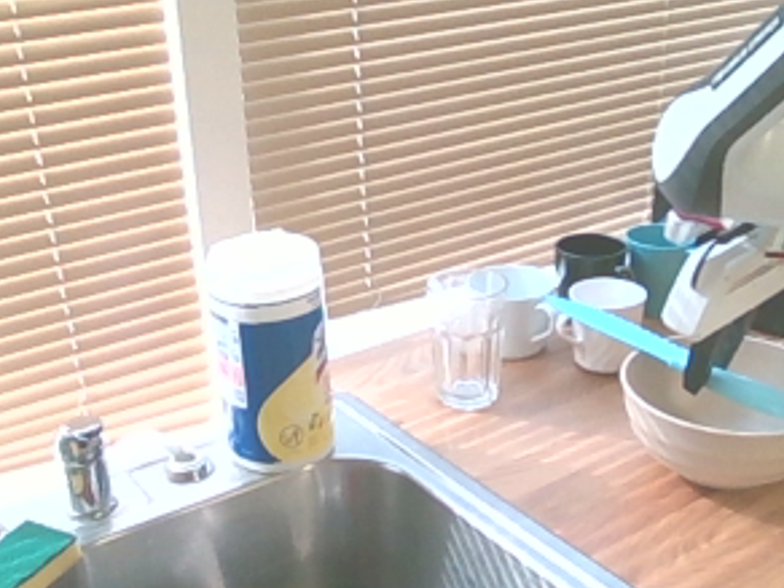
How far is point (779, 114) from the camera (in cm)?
66.0
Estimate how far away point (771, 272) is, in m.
0.91
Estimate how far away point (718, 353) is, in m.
0.95
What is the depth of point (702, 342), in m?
0.95
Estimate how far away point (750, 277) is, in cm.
89.3
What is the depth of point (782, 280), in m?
0.94
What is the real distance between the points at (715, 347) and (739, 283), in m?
0.08
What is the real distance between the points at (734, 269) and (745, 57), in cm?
22.8
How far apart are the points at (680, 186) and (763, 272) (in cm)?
20.7
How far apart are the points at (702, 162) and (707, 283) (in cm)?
15.4
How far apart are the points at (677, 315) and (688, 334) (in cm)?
1.8
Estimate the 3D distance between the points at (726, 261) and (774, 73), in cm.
24.2
